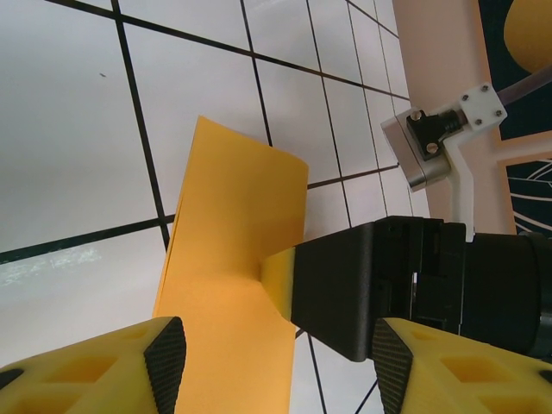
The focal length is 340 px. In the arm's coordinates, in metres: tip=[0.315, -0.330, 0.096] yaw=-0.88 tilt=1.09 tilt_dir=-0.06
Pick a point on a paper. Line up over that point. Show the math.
Paper: pixel (230, 259)
Where the gripper would land: (118, 318)
Gap right in the image ≈ 0.064 m
Gap up in the image ≈ 0.030 m
Image right, in the arm's axes = (cos(yaw), sin(yaw)) = (cos(-0.88), sin(-0.88)) = (0.637, -0.771)
Image up, in the arm's axes = (-sin(yaw), cos(yaw)) = (0.771, 0.637)
Move = gap right * image right + gap up * image up = 0.064 * (0.637, -0.771) + 0.030 * (0.771, 0.637) = (0.064, -0.030) m
New position = tip + move = (0.315, -0.330) + (0.064, -0.030) = (0.379, -0.360) m
Distance to move = sqrt(0.064^2 + (-0.030)^2) = 0.071 m
Already lined up (within 0.02 m)? 0.071 >= 0.02, so no
